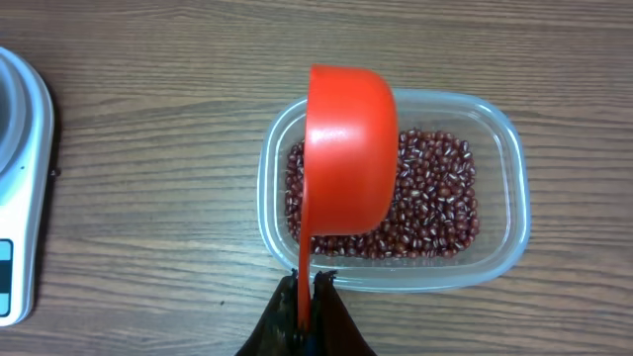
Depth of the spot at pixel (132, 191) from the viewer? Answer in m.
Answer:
0.261 m
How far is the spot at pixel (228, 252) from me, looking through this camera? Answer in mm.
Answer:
253 mm
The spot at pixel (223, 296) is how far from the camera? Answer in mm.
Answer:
247 mm
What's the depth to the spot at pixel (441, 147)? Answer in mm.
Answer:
232 mm
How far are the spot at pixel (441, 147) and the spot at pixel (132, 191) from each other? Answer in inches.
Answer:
9.6 in
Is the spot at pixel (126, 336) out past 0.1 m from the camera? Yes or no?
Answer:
yes
